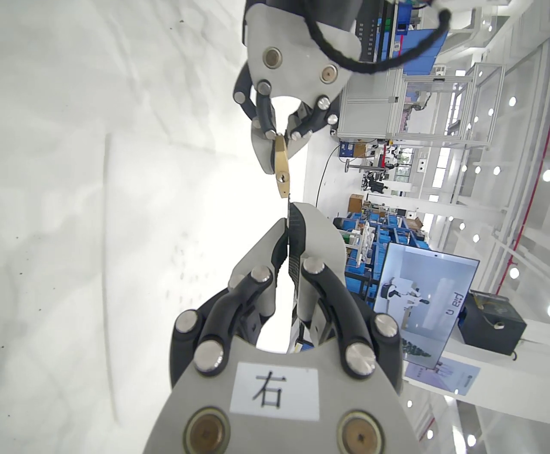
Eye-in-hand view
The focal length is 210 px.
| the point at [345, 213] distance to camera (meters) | 5.29 |
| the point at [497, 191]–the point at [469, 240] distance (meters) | 1.24 |
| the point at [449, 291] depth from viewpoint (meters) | 1.70 |
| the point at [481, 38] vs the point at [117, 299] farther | point at [481, 38] |
